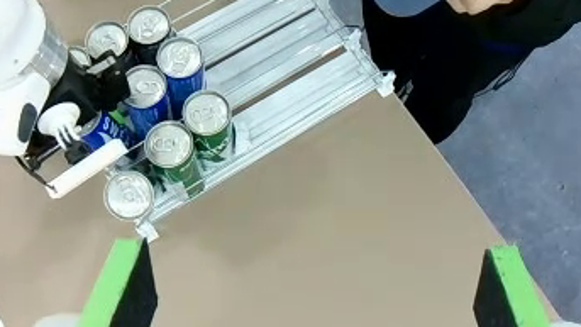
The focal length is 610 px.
Q: From this photo, how wide is the dark can at (207, 110) (cm)? Tell me briefly.
A: Something like 4.8 centimetres.
Q: Distance from the blue can at (146, 105) to the dark can at (207, 110) (cm)? Answer in a sentence.
A: That's roughly 6.7 centimetres.
Q: Quick one: depth of the blue can at (146, 105) (cm)? Tell me briefly.
A: Roughly 64.0 centimetres from the viewpoint.
